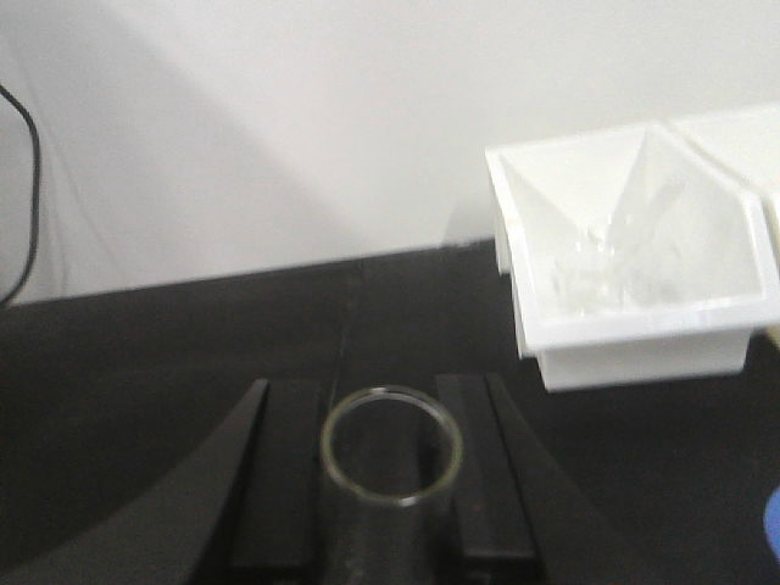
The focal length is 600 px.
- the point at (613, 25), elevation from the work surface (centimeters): 19
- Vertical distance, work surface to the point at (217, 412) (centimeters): 0
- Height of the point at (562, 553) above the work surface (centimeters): 22
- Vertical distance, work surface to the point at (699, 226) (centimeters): 8
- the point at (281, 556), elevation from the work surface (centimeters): 22
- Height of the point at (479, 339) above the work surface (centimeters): 0
